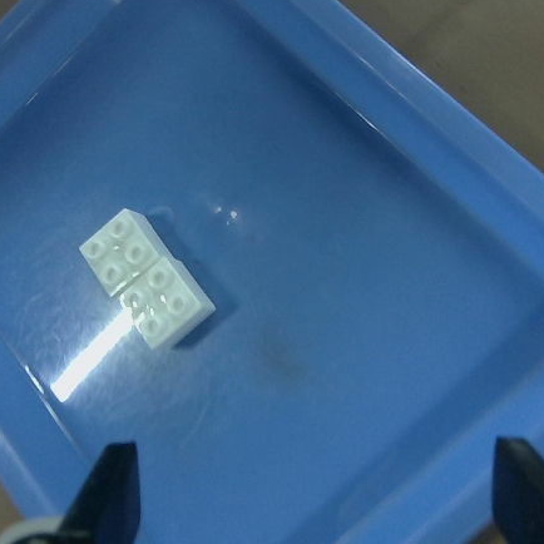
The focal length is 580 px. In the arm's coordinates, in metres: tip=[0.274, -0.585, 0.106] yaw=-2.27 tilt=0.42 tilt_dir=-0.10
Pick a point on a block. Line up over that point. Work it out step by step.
Block: at (168, 302)
Where the gripper would land: (355, 424)
Gap right in the picture: about -0.080 m
Gap up in the picture: about 0.055 m
Picture right, in the arm's axes = (cos(yaw), sin(yaw)) = (cos(-2.27), sin(-2.27)) = (-0.644, -0.765)
Picture up, in the arm's axes = (-sin(yaw), cos(yaw)) = (0.765, -0.644)
Move = gap right * picture right + gap up * picture up = -0.080 * (-0.644, -0.765) + 0.055 * (0.765, -0.644) = (0.094, 0.026) m
Target = tip + move = (0.274, -0.585) + (0.094, 0.026) = (0.368, -0.559) m
Length of the move = sqrt(0.094^2 + 0.026^2) = 0.098 m
Lined up before moving (within 0.02 m)? 0.098 >= 0.02, so no
